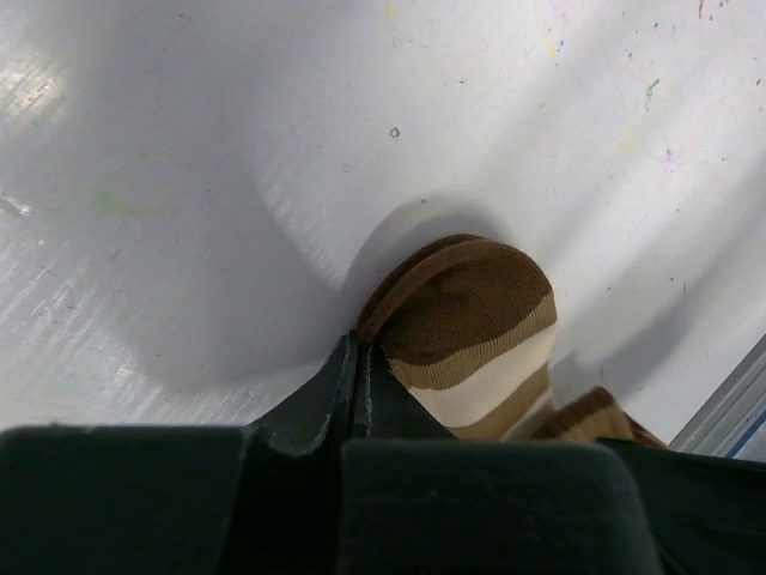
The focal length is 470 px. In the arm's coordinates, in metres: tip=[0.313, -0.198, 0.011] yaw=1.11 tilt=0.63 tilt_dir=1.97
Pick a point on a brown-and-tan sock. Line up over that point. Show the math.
Brown-and-tan sock: at (461, 318)
Spot straight below the gripper: (357, 340)
Gap right in the picture ≈ 0.033 m
Gap up in the picture ≈ 0.005 m
Picture right, in the arm's axes = (cos(yaw), sin(yaw)) = (cos(1.11), sin(1.11)) = (0.445, 0.896)
Picture up, in the arm's axes = (-sin(yaw), cos(yaw)) = (-0.896, 0.445)
Move = gap right × picture right + gap up × picture up = 0.033 × (0.445, 0.896) + 0.005 × (-0.896, 0.445) = (0.010, 0.032) m
Target = tip + move = (0.313, -0.198) + (0.010, 0.032) = (0.323, -0.166) m
Distance to move = √(0.010² + 0.032²) = 0.034 m
Lined up before the move (within 0.02 m)? 0.034 ≥ 0.02, so no
